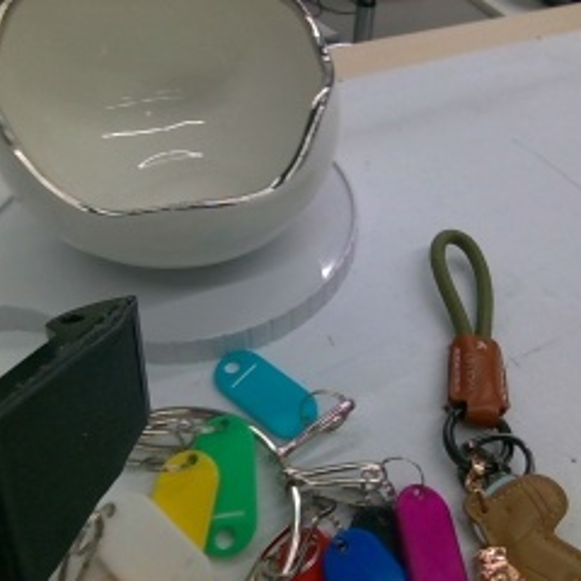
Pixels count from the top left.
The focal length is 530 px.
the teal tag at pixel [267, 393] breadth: 20 millimetres
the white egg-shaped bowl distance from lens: 250 millimetres
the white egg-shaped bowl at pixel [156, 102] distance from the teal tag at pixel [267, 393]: 149 millimetres
